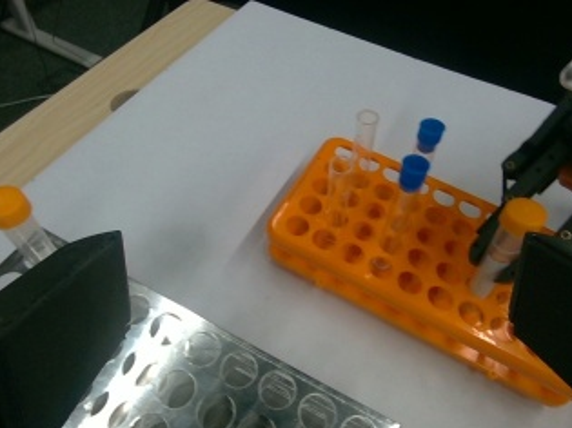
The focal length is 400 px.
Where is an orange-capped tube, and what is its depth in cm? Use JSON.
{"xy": [4, 204], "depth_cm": 19.4}
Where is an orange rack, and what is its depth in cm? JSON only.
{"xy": [414, 294], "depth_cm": 27.1}
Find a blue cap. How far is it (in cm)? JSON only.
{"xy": [414, 165], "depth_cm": 22.7}
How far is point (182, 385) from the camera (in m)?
0.204
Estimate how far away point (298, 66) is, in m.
0.489
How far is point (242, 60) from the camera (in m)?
0.487
